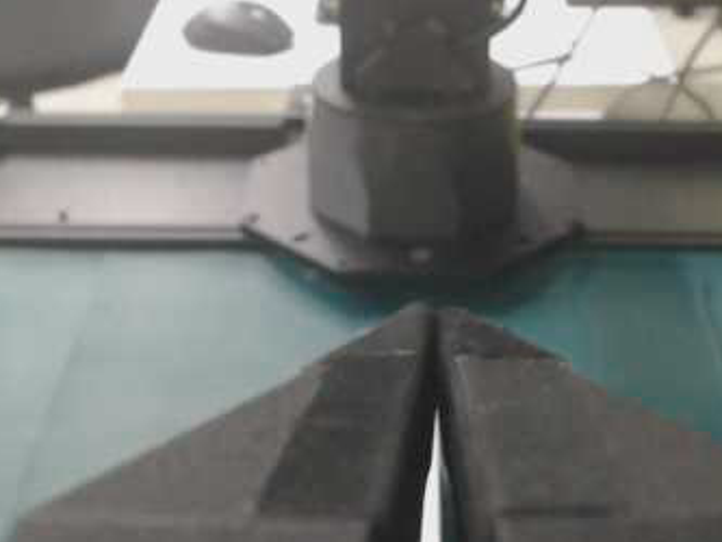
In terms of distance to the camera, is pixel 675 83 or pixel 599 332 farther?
pixel 675 83

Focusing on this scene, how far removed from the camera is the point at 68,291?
69.4 cm

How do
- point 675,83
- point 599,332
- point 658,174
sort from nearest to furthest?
point 599,332, point 658,174, point 675,83

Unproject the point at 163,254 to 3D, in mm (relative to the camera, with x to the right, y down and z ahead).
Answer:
(-100, -8, 722)

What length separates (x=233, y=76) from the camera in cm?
110.7

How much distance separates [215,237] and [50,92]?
1003mm

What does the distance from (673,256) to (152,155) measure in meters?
0.323

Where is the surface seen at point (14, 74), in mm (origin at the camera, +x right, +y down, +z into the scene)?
(-394, -223, 1625)

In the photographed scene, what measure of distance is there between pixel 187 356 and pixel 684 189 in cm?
31.2

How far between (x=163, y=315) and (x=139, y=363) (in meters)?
0.041

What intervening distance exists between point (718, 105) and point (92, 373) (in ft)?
2.029

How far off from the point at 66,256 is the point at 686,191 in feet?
1.118

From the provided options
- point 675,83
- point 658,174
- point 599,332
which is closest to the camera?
point 599,332

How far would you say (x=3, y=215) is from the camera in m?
0.781

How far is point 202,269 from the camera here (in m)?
0.709

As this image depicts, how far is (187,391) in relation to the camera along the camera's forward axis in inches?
24.27

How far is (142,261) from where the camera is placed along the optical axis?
0.716 m

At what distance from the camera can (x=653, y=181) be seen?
79.8 cm

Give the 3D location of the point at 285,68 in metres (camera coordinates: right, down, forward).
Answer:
(-0.060, -0.161, 1.122)

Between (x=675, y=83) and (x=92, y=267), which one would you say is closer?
(x=92, y=267)

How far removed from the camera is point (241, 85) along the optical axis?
1.089 m

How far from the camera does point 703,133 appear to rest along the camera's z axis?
0.827m
